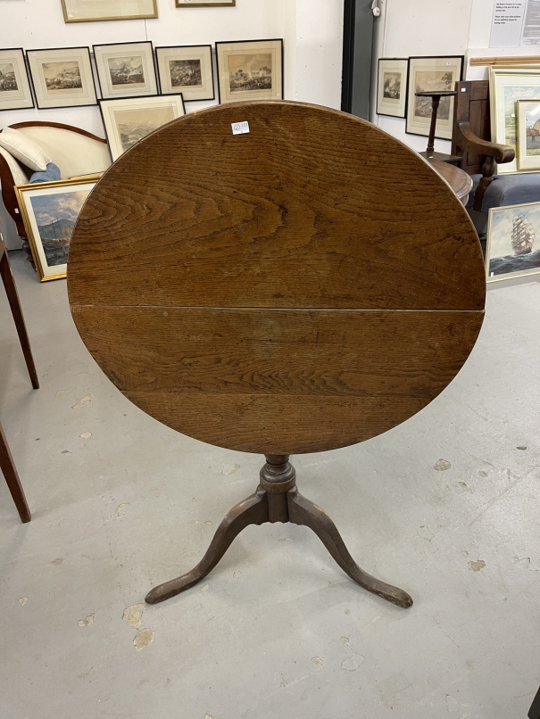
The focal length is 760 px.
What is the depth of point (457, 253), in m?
1.486
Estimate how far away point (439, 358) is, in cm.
157.0
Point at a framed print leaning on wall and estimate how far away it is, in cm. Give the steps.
Position in the image: (52, 221)
Opposite edges: (43, 281), (56, 182)
Apparent span = √((56 − 43)² + (281 − 182)²) = 100 px
Physical span ≈ 48.7 cm
Depth = focal length × physical span ÷ apparent span = 760 × 48.7 ÷ 100 = 370.1 cm
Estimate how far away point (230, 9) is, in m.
4.332
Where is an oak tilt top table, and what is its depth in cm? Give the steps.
Position in the image: (275, 294)
Opposite edges: (189, 116), (411, 601)
Apparent span = √((411 − 189)² + (601 − 116)²) = 533 px
Physical span ≈ 107.9 cm
Depth = focal length × physical span ÷ apparent span = 760 × 107.9 ÷ 533 = 153.9 cm
